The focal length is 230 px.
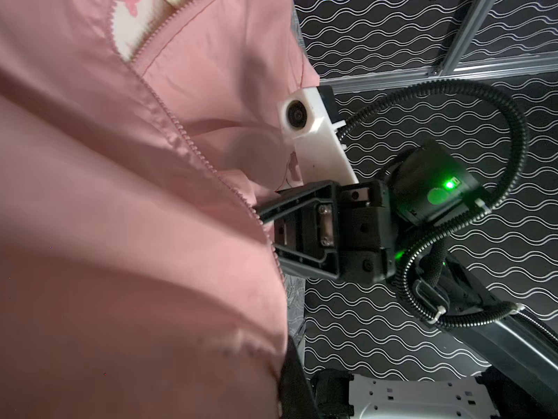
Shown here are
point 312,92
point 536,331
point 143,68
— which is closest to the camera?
point 143,68

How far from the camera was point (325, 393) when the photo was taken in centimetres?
40.4

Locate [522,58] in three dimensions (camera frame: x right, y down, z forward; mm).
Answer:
(637, -369, 590)

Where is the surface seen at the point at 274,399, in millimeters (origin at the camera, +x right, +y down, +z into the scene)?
(-1, 54, 73)

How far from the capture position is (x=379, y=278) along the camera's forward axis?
0.15 m

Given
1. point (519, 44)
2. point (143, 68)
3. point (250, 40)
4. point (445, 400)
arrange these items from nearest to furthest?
point (143, 68) → point (250, 40) → point (445, 400) → point (519, 44)

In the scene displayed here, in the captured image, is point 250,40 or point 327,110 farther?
point 250,40

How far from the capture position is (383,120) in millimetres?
730

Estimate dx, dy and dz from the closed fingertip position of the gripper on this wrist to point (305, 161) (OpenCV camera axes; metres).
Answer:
(0.023, -0.086, 0.102)

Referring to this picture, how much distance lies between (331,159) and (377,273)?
0.09 metres

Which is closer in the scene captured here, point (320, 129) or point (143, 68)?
point (143, 68)

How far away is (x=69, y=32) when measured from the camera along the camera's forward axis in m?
0.08

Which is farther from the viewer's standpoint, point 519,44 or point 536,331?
point 519,44

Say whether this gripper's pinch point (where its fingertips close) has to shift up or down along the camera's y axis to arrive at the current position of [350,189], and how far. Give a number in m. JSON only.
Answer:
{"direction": "up", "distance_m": 0.062}

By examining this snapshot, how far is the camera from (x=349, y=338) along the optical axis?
0.69 metres

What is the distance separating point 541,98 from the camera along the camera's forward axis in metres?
0.60

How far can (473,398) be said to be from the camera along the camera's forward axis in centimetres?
32.5

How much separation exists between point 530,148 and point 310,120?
2.509 ft

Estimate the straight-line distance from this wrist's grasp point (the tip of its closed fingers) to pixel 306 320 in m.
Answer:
0.71

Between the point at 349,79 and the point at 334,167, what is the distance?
0.69m

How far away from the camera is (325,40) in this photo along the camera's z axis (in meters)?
0.64

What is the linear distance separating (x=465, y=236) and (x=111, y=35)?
79.0 cm

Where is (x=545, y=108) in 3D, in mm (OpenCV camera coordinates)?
(701, -248, 597)

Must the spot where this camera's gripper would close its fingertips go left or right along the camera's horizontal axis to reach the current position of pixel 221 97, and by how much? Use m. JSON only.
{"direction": "left", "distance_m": 0.049}

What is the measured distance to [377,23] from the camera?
57.4cm

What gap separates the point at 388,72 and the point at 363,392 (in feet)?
2.54

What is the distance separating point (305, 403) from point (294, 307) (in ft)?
1.85
